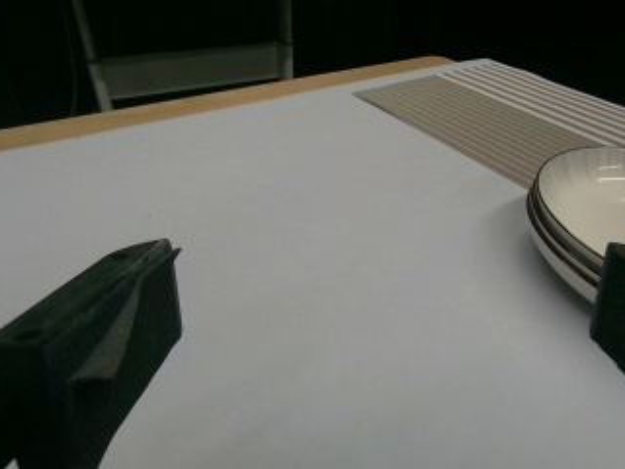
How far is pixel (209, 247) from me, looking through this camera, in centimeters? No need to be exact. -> 29 centimeters
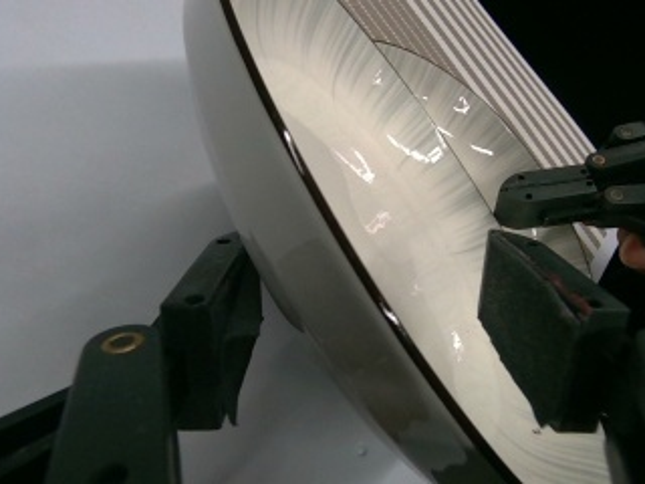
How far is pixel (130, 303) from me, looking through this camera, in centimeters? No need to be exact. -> 14 centimeters
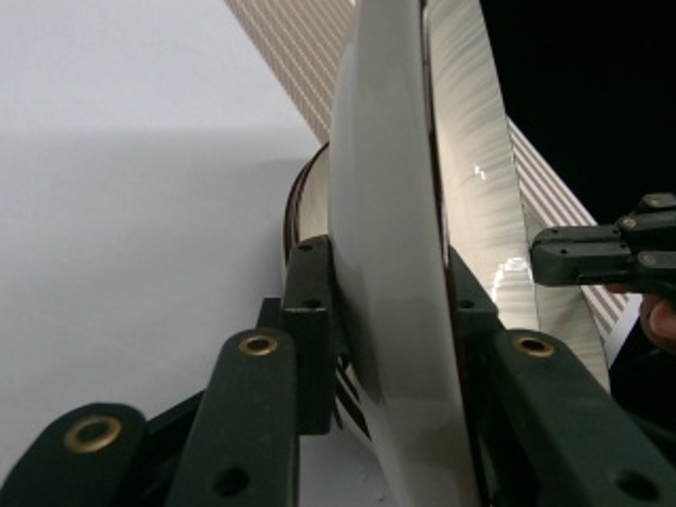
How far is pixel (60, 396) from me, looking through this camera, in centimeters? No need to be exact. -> 13 centimeters
